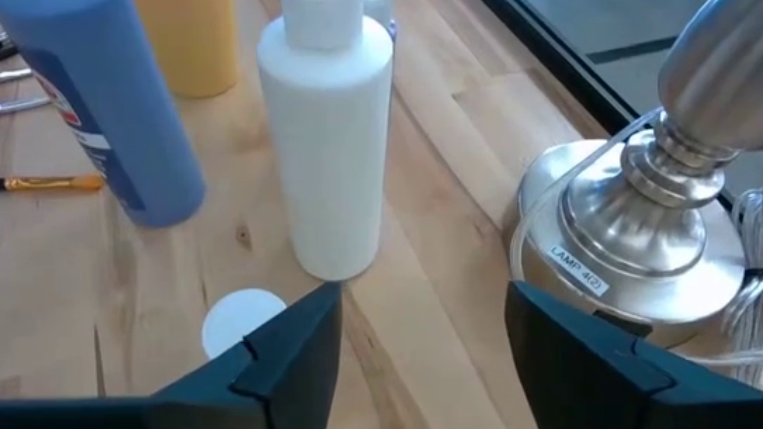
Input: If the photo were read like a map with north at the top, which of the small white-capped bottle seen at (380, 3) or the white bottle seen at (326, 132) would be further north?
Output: the small white-capped bottle
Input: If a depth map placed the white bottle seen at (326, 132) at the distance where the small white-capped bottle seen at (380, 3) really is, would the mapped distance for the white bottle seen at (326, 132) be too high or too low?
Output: too high
